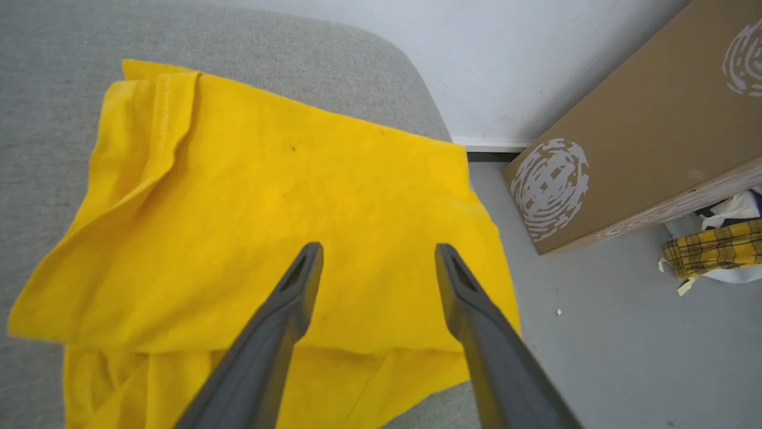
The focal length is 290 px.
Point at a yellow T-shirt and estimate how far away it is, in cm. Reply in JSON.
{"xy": [268, 196], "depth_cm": 13.6}
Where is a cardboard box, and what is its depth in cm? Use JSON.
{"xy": [643, 137], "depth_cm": 48.2}
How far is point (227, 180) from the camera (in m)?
0.13
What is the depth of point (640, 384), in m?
0.62
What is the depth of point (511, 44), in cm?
47.7
